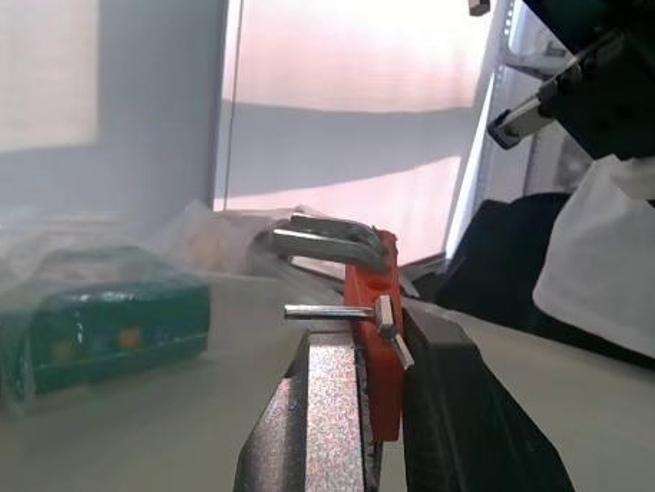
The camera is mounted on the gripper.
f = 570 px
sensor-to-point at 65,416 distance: 39.8 cm
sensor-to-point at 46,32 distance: 77.9 cm
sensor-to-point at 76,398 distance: 42.0 cm
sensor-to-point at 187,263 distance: 62.8 cm
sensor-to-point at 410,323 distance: 8.7 cm
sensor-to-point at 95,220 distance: 50.7 cm
